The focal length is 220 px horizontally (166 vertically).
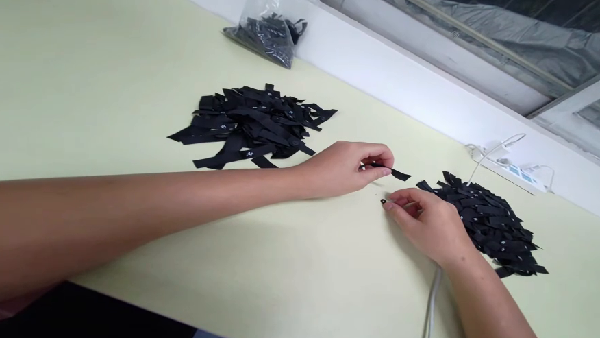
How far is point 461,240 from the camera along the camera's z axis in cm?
20.6

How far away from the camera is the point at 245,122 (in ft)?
1.101

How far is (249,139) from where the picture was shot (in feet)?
1.047

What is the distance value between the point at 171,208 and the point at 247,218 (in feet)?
0.315

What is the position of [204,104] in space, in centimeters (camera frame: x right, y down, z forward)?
(-12.7, -12.0, 35.0)

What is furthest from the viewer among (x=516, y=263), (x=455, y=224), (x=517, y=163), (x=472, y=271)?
(x=517, y=163)

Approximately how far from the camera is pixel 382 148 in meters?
0.247

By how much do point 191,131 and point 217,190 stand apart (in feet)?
0.521

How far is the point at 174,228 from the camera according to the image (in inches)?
8.34

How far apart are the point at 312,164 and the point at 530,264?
427mm

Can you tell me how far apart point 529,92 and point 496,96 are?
0.076 meters

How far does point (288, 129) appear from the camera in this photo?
345 mm

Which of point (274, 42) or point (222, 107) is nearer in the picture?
point (222, 107)

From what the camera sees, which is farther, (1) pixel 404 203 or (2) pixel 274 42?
(2) pixel 274 42

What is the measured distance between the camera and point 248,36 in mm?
479

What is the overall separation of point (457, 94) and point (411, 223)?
1.514ft

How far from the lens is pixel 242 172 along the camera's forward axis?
216 mm

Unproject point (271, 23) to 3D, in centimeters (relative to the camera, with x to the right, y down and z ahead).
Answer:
(-5.6, -39.9, 47.2)

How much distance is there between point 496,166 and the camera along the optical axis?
45.0 centimetres

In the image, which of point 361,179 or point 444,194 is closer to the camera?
point 361,179

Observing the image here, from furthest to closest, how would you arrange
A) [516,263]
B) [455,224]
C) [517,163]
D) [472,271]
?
[517,163] > [516,263] > [455,224] > [472,271]

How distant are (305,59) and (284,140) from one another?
1.234ft

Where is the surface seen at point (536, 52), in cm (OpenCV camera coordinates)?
(68.6, -46.2, 47.1)
